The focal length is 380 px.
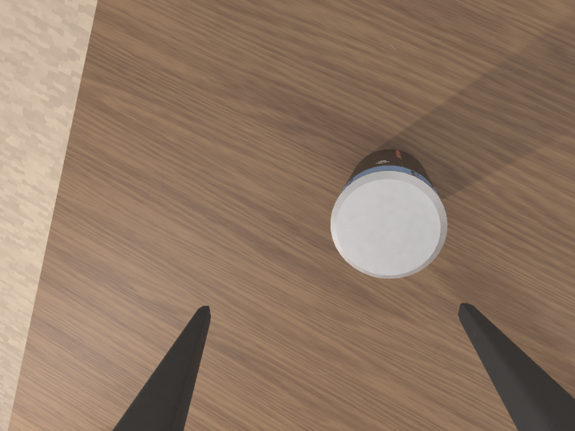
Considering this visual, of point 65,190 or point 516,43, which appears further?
point 65,190

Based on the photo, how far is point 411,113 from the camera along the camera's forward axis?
308mm

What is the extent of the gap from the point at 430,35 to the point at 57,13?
4.410 feet

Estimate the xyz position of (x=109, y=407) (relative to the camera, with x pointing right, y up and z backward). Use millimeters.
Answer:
(-238, -256, -501)

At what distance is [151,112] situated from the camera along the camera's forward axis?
0.368 metres

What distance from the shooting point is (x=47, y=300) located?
0.476 m

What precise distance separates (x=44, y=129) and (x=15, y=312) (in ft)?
2.794

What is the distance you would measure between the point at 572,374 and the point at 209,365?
0.360 meters

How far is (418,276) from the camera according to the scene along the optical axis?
1.129 feet

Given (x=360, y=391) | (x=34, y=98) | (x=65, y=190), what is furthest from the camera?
(x=34, y=98)

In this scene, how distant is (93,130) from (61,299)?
0.735 feet

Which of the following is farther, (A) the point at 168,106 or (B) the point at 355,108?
(A) the point at 168,106

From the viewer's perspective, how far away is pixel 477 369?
1.160 ft

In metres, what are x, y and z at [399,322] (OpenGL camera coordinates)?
(0.108, -0.102, -0.361)

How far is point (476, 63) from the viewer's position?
28.7 centimetres

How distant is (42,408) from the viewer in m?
0.538

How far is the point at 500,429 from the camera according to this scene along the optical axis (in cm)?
36.5

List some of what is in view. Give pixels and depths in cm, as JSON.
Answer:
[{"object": "can", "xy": [389, 216], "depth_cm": 21.3}]
